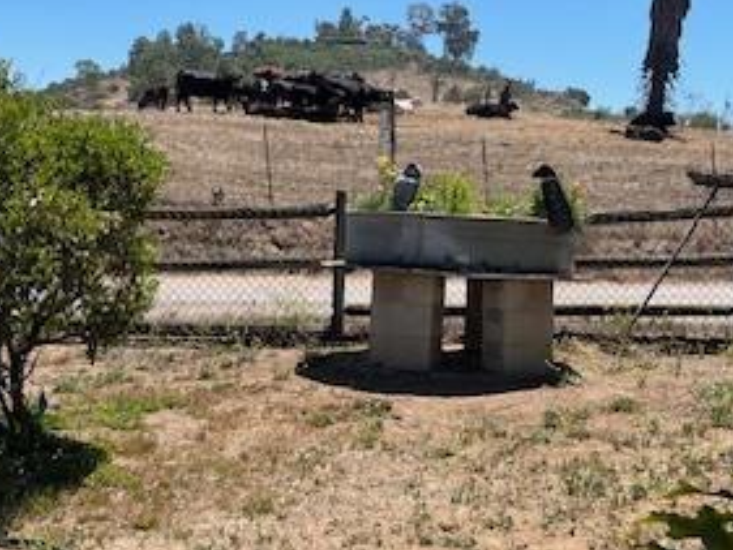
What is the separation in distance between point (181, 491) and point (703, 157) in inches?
977

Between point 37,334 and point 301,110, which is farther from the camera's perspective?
point 301,110

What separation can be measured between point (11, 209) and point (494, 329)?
13.9 ft

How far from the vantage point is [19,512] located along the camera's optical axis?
5819 millimetres

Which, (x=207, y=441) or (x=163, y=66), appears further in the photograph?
(x=163, y=66)

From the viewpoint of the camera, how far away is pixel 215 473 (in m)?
6.50

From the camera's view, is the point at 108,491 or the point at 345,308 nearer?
the point at 108,491

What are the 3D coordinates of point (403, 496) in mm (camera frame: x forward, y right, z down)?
(6074, 177, 1102)

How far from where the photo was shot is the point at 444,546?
210 inches

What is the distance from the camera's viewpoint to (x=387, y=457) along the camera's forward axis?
678cm

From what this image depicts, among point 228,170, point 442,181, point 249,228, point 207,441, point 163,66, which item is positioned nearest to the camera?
point 207,441

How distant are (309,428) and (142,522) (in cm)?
192

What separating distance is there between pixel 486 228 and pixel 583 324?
2289 millimetres

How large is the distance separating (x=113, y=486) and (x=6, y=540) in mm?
897

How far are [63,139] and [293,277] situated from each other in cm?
922

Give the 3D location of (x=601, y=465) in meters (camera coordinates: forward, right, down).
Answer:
(6.60, 1.25, 1.02)

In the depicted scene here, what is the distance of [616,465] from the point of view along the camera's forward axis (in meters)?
6.62

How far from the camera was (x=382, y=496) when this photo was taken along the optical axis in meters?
6.07

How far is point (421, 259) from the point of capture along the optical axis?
8.91 metres

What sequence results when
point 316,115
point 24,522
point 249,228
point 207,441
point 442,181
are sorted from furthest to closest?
point 316,115 → point 249,228 → point 442,181 → point 207,441 → point 24,522

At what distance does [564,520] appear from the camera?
5.68 m

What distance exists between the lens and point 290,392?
846cm

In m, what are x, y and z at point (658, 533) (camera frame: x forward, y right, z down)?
(5.64, 1.33, 1.17)
